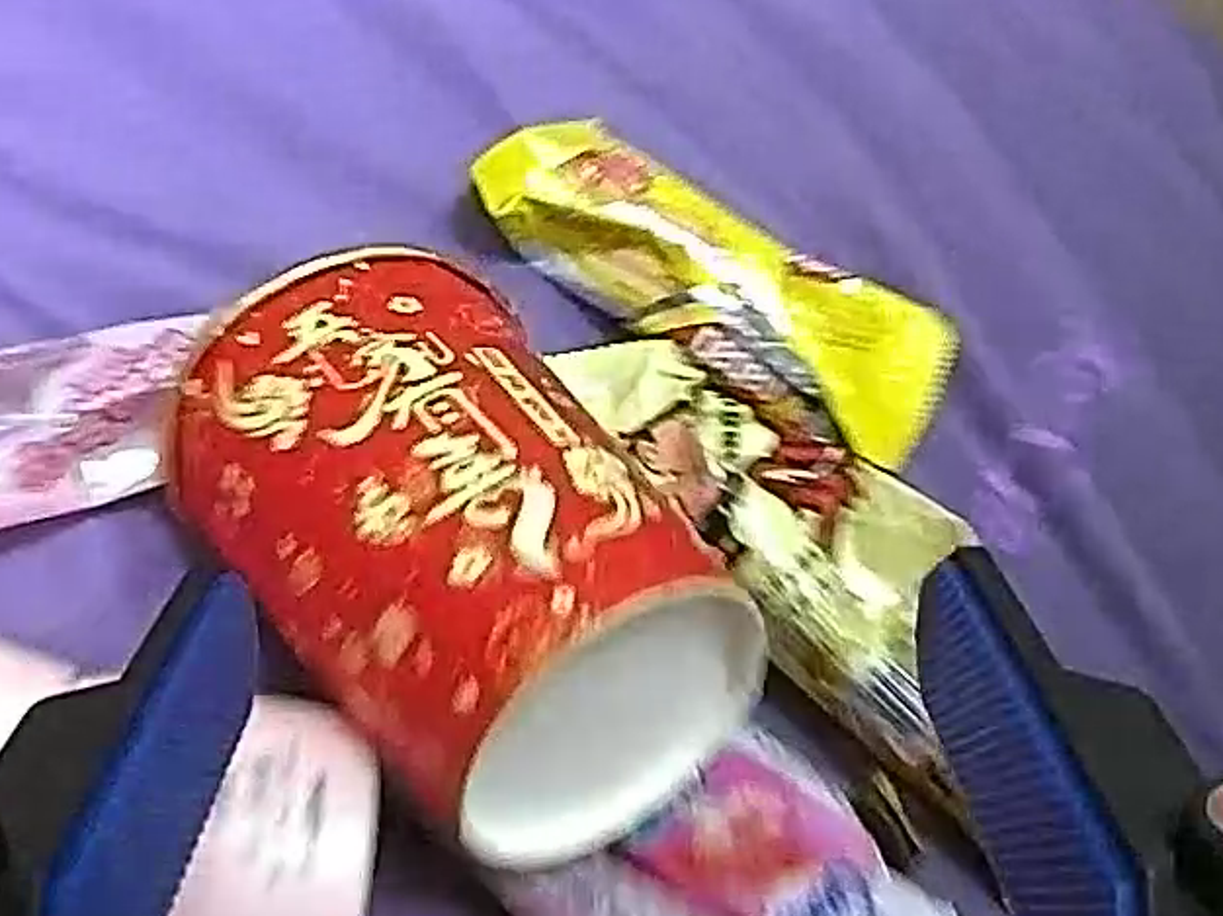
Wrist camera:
[request] If a point cloud filter discards everything beyond a cutoff distance, which of the red paper cup or the yellow wrapper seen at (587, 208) could survive while the other is cut?
a: the red paper cup b: the yellow wrapper
[reply] a: the red paper cup
[request] For which would a laser rangefinder at the camera measure a longer light flight time: the red paper cup or the yellow wrapper?
a: the yellow wrapper b: the red paper cup
[reply] a: the yellow wrapper
